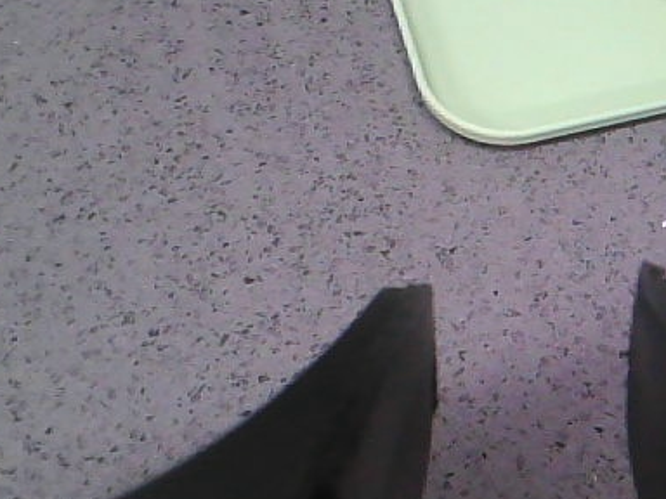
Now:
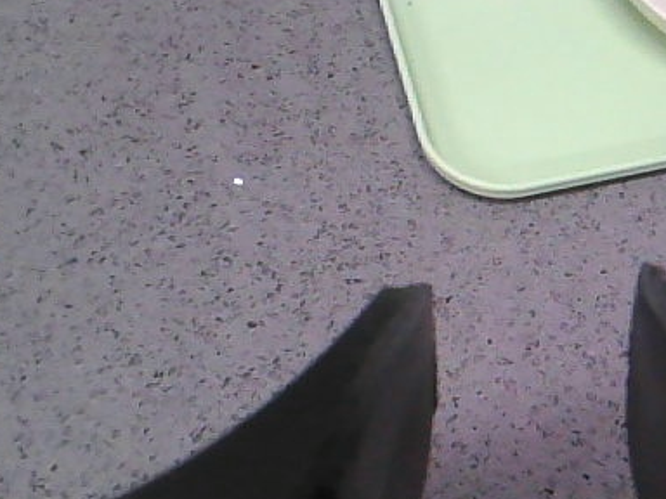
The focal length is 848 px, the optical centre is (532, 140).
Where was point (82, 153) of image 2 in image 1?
[67, 106]
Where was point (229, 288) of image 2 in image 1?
[224, 243]
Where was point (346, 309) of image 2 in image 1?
[346, 262]
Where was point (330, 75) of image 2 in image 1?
[323, 19]
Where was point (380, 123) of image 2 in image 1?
[377, 69]
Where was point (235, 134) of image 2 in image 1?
[225, 83]
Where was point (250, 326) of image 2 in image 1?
[247, 282]
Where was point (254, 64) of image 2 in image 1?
[243, 10]
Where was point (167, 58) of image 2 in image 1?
[152, 4]
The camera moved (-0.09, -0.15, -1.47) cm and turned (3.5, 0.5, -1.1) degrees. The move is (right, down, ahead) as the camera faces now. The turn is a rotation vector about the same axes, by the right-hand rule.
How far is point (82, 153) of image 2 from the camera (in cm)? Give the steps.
Same point in image 1: (67, 106)
Lens distortion: small
With the camera's turn undone = (67, 106) rotated by (-3.5, -0.5, 1.1) degrees = (58, 149)
Parallax in x = 58 - 82 = -24 px
Pixels from centre = 58 - 532 = -474 px
Depth = (focal length * move right - pixels from centre * move ahead) / parallax = (848 * (-0.09) - (-474) * (-1.47)) / (-24) = (-76.32 - 696.78) / (-24) = -773.1 / (-24) = 32.2 cm
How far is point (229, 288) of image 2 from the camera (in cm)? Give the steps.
Same point in image 1: (224, 243)
Lens distortion: small
With the camera's turn undone = (224, 243) rotated by (-3.5, -0.5, 1.1) degrees = (210, 290)
Parallax in x = 210 - 229 = -19 px
Pixels from centre = 210 - 532 = -322 px
Depth = (focal length * move right - pixels from centre * move ahead) / parallax = (848 * (-0.09) - (-322) * (-1.47)) / (-19) = (-76.32 - 473.34) / (-19) = -549.66 / (-19) = 28.9 cm
